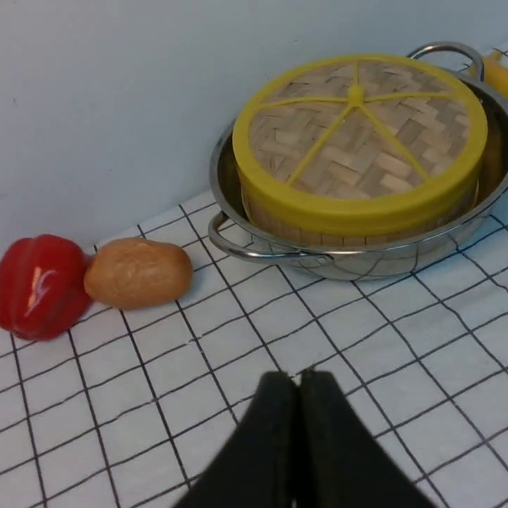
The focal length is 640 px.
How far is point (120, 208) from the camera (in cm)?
62.1
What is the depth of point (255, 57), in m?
0.605
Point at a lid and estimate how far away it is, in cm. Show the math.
Location: (361, 131)
Edges: (233, 145), (484, 145)
Apparent size = 484 − 233 = 251 px
Actual size ≈ 21.1 cm
Depth = focal length × actual size ÷ apparent size = 640 × 21.1 ÷ 251 = 53.8 cm
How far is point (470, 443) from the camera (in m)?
0.430
